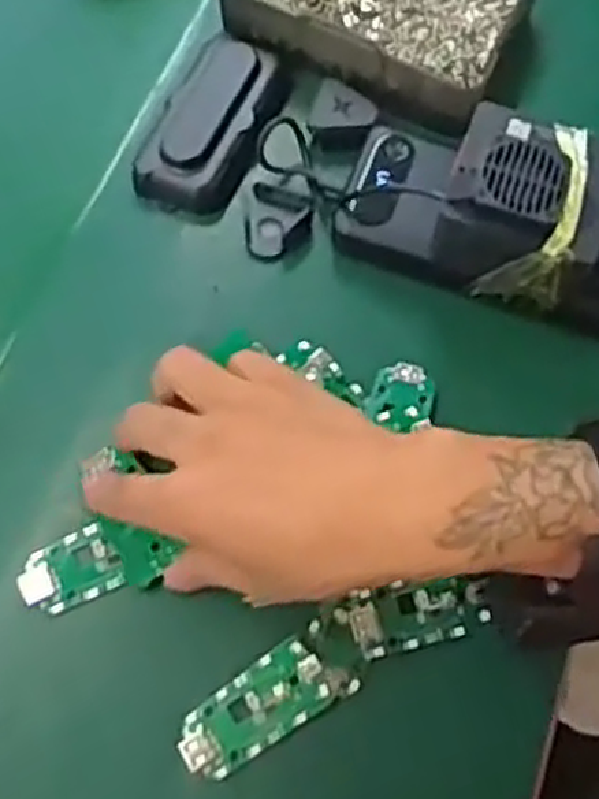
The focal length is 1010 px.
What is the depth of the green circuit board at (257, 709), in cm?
42.5
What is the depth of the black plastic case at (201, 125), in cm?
54.0
